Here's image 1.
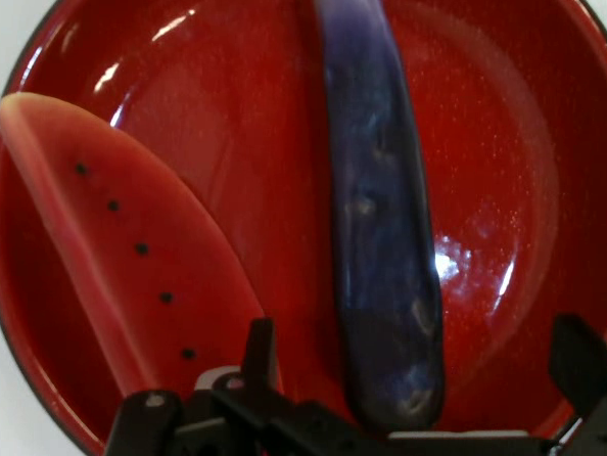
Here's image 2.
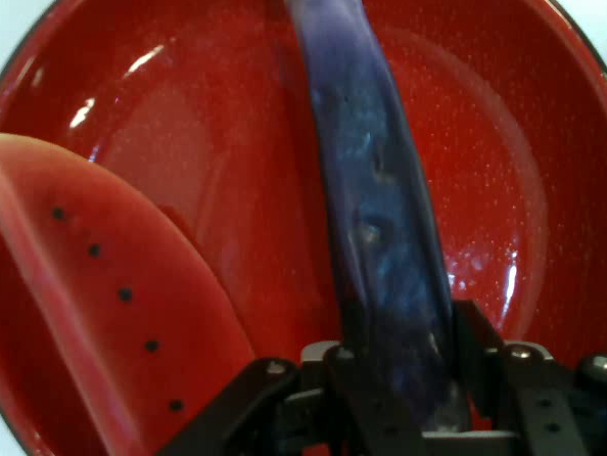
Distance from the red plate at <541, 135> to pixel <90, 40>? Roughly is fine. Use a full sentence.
The actual distance between pixel <90, 40> and the red plate at <541, 135> is close to 18 centimeters.
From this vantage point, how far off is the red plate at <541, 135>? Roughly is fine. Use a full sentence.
The range from the camera to the red plate at <541, 135> is 24 centimeters.
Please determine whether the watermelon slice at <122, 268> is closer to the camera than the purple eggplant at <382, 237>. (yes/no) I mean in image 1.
Yes
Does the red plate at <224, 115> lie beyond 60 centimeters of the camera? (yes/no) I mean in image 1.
No
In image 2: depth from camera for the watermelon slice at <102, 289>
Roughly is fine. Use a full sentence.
The watermelon slice at <102, 289> has a depth from the camera of 18 centimeters.
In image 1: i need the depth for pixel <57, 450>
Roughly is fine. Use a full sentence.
The camera sees pixel <57, 450> at a depth of 25 centimeters.
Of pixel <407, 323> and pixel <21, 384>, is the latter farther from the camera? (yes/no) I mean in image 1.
Yes
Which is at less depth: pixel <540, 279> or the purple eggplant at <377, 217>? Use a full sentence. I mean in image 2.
Comparing how far pixel <540, 279> and the purple eggplant at <377, 217> are from the camera, the nearer is the purple eggplant at <377, 217>.
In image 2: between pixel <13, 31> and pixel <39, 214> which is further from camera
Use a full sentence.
Of pixel <13, 31> and pixel <39, 214>, the camera is farther from pixel <13, 31>.
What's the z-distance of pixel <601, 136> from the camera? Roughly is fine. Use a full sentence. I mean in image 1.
The range from the camera to pixel <601, 136> is 23 centimeters.
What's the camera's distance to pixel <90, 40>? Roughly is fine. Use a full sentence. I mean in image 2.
Relative to the camera, pixel <90, 40> sits at a depth of 24 centimeters.
